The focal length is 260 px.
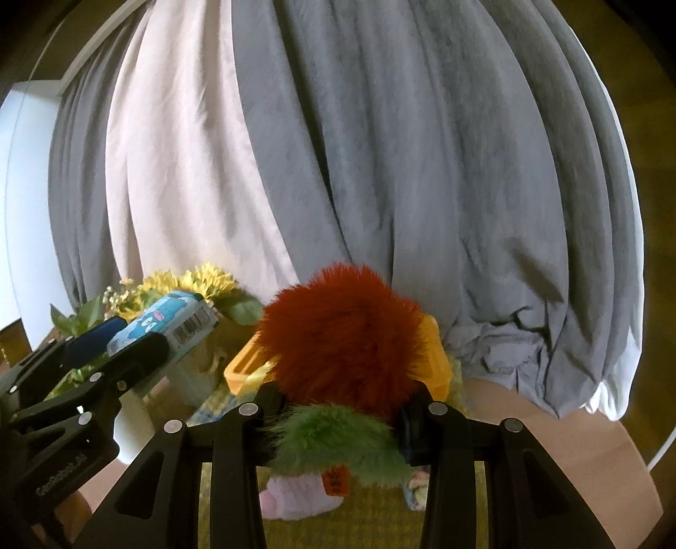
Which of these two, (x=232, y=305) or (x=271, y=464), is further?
(x=232, y=305)

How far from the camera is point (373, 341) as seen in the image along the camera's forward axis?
0.270 ft

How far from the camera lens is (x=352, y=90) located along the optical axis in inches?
13.05

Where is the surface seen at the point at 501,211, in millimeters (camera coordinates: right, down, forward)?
(246, -121, 334)

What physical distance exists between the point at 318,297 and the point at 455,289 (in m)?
0.404

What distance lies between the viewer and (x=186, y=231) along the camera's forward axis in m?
0.493

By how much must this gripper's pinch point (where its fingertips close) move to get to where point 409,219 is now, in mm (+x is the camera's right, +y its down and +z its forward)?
(104, -148, 259)

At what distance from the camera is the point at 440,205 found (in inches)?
14.50

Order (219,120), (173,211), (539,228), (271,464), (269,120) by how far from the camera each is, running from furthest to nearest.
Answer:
(173,211), (219,120), (269,120), (539,228), (271,464)

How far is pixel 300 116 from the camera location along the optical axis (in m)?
0.345

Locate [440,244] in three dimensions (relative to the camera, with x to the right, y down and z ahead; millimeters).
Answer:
(158, -74, 394)

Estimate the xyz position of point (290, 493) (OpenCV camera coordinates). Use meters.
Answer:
(-0.057, 0.223, 0.219)

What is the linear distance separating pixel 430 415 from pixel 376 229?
1.264 ft

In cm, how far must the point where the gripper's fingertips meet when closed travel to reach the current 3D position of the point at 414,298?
34.1

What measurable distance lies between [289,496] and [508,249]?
461 mm

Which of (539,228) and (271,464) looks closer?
(271,464)

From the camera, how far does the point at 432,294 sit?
17.19 inches

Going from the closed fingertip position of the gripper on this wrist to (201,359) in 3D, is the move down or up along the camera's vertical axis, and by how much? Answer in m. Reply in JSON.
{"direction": "down", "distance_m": 0.088}

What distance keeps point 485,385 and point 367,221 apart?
388 millimetres

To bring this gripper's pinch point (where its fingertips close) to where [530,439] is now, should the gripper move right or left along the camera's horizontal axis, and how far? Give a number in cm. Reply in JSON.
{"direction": "right", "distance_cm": 5.6}

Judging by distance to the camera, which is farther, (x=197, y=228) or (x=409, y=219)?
(x=197, y=228)

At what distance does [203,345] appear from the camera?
0.418 metres

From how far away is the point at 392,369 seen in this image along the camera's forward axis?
0.081 metres

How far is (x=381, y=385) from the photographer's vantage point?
0.080m

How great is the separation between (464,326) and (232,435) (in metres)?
0.518

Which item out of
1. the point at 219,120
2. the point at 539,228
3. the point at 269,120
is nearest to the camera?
the point at 539,228

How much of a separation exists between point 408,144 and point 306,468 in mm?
403
